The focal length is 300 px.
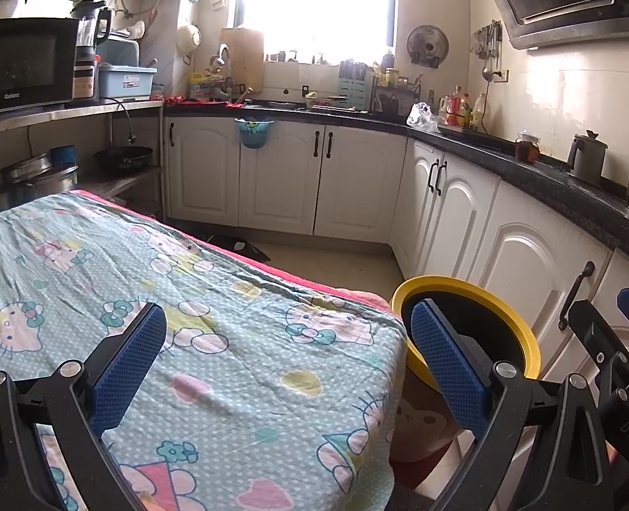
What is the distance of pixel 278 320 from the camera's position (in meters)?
0.32

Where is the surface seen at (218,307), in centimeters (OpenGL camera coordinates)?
(-10.6, -6.0, -32.4)

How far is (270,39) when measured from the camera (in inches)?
64.66

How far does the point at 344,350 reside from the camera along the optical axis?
293 millimetres

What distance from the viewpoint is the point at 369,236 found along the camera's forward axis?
1.62 metres

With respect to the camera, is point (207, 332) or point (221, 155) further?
point (221, 155)

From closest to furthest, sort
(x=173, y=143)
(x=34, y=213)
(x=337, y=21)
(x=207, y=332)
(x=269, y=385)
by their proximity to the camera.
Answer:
(x=269, y=385), (x=207, y=332), (x=34, y=213), (x=173, y=143), (x=337, y=21)

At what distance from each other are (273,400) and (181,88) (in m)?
1.97

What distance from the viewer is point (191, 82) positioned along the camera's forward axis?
1.61 m

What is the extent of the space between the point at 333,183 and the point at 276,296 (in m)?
1.21

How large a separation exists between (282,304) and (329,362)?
0.10m

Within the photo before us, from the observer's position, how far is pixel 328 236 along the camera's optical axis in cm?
163.1

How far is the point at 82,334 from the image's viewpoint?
0.763ft

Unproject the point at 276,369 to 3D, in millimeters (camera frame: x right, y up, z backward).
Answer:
(-32, -104, -260)

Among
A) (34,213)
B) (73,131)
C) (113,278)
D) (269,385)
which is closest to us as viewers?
(269,385)

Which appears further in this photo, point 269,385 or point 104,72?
point 104,72

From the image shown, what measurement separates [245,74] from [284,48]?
1.112ft

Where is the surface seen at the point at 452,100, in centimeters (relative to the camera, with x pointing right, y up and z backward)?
(79.5, 83.2, -140.0)

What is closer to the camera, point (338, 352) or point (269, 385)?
point (269, 385)

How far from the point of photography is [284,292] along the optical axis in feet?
1.19

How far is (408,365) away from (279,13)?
2169 millimetres

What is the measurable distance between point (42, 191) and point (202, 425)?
3.127 ft

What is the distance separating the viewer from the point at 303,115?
1.32 meters
